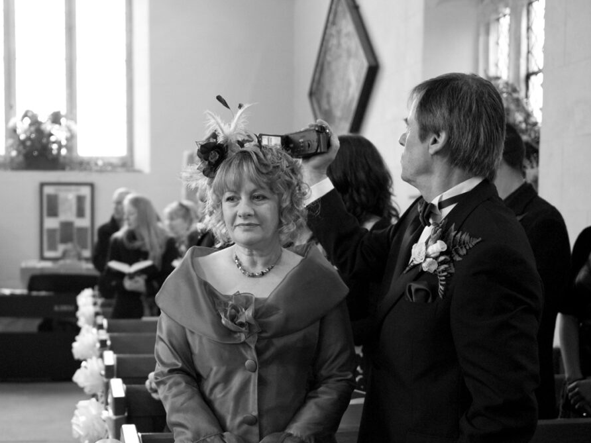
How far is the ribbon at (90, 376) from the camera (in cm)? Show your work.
Opposite edges: (92, 357), (92, 395)
True size ≈ 18.1 cm
Size in pixels = 395 - 357 = 38 px
Focal length ≈ 880 px
Distance = focal length × true size / size in pixels = 880 × 18.1 / 38 = 419.2 cm
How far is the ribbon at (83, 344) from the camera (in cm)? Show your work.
Opposite edges: (85, 326), (85, 360)
True size ≈ 18.4 cm
Size in pixels = 360 - 326 = 34 px
Distance = focal length × true size / size in pixels = 880 × 18.4 / 34 = 476.2 cm
